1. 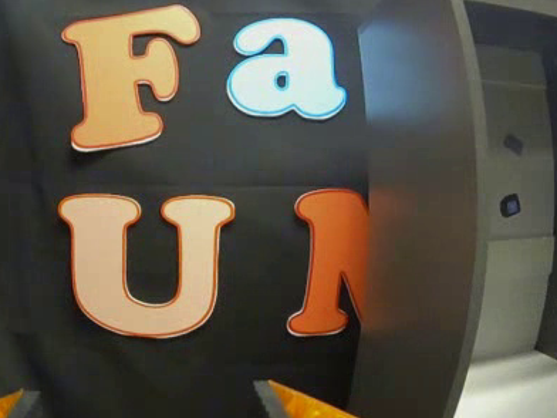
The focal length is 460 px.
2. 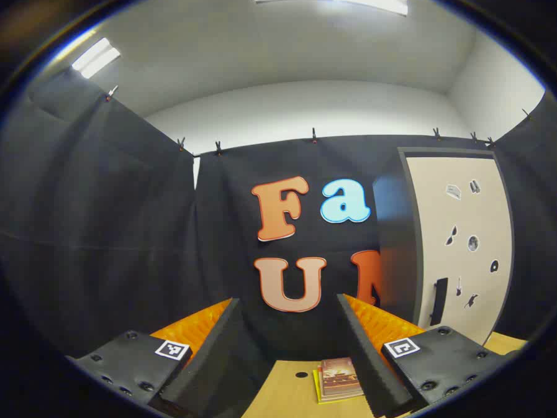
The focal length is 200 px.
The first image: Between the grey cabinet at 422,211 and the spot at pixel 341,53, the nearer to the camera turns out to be the grey cabinet at 422,211.
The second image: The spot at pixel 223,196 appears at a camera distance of 93.4 cm.
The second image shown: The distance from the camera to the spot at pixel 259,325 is 78.4 cm.
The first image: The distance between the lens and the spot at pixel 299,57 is 89.1 cm.
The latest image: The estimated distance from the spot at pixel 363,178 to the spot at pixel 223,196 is 68.0 cm.
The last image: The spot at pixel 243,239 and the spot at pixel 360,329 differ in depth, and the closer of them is the spot at pixel 360,329.
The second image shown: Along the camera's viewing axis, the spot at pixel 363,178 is 87.2 cm out.
